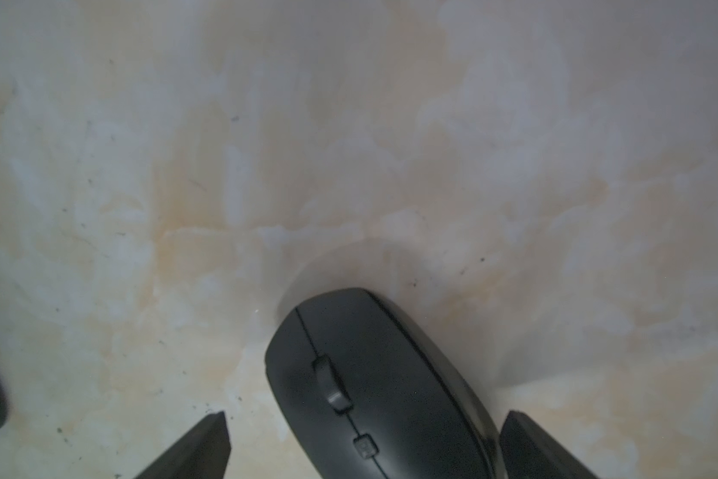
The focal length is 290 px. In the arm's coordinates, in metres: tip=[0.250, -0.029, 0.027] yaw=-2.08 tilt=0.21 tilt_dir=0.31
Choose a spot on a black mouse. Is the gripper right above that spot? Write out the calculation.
Black mouse: pixel (376, 397)
Where the gripper would land: (369, 418)
Gap right in the image ≈ 0.003 m
Gap up in the image ≈ 0.013 m
Image right, in the arm's axes = (cos(yaw), sin(yaw)) = (cos(-2.08), sin(-2.08)) = (-0.487, -0.873)
Image up, in the arm's axes = (-sin(yaw), cos(yaw)) = (0.873, -0.487)
Move = gap right · image right + gap up · image up = 0.003 · (-0.487, -0.873) + 0.013 · (0.873, -0.487) = (0.010, -0.009) m
Goal = tip + move = (0.250, -0.029) + (0.010, -0.009) = (0.260, -0.038) m
Length of the move = √(0.010² + (-0.009)²) = 0.013 m
Lined up (within 0.02 m)? 0.013 < 0.02, so yes
